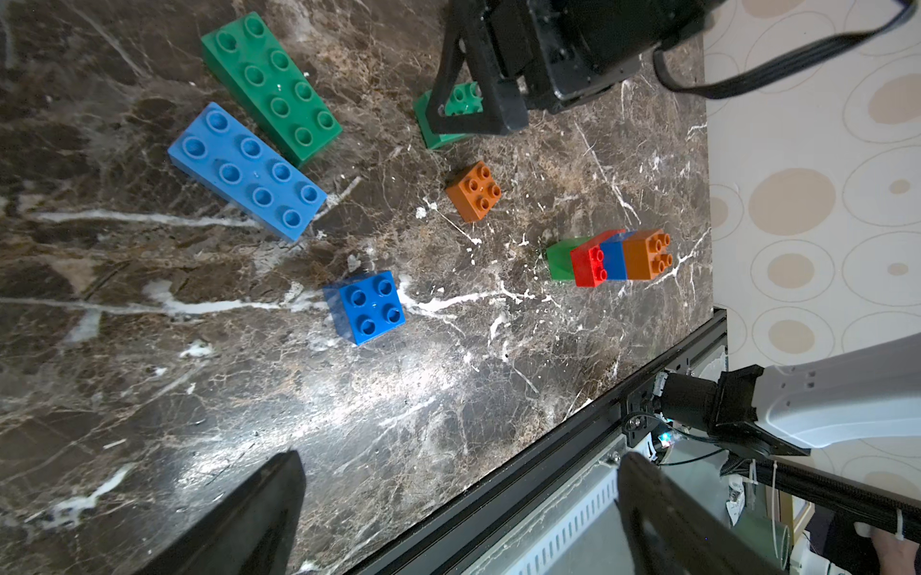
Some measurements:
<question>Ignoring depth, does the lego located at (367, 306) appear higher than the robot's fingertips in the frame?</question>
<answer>yes</answer>
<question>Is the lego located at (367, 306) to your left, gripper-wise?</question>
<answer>yes</answer>
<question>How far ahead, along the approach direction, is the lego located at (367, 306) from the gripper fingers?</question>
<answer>~9.5cm</answer>
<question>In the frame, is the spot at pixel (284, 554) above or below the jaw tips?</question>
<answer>below</answer>
